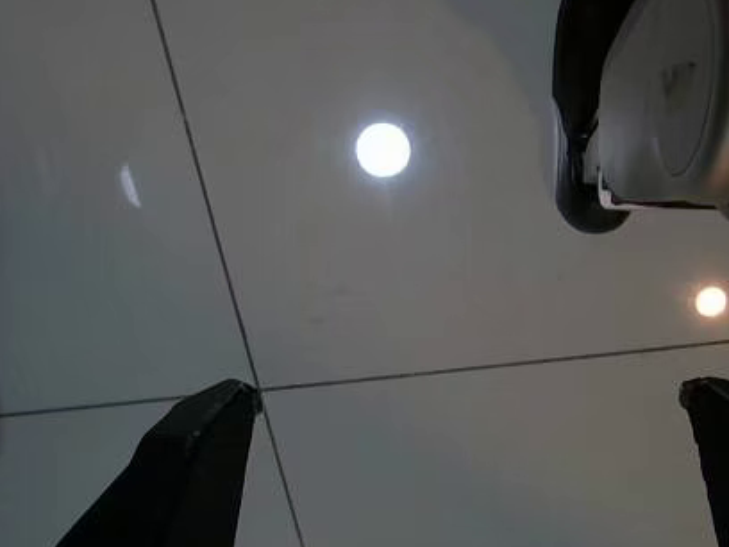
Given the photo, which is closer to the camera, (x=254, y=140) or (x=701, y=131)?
(x=701, y=131)

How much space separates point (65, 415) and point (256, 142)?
1.149 feet

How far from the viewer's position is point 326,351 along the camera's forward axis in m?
0.672

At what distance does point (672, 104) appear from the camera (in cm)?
24.4

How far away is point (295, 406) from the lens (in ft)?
2.298

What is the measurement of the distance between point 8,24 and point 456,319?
17.09 inches

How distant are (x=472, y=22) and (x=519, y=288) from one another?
0.226 metres

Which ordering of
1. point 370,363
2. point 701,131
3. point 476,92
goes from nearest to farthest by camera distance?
point 701,131 < point 476,92 < point 370,363

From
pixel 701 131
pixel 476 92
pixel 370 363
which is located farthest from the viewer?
pixel 370 363

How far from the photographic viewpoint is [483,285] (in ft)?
2.063

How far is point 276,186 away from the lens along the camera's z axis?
0.618 metres

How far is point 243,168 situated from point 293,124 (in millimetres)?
58

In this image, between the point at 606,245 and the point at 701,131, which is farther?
the point at 606,245

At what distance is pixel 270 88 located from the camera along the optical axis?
1.924 ft

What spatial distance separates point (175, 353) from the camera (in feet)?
2.265

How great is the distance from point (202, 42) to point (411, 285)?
0.261 meters

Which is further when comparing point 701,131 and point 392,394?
point 392,394

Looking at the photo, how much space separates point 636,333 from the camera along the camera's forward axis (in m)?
0.629

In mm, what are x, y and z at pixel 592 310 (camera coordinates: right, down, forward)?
(205, 32, 625)

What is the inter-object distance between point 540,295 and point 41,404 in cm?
49.8

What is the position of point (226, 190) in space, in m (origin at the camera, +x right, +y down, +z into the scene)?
(-0.115, -0.070, 0.623)

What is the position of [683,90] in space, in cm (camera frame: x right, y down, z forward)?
(10.6, -6.1, 23.1)

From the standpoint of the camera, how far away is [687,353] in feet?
2.065
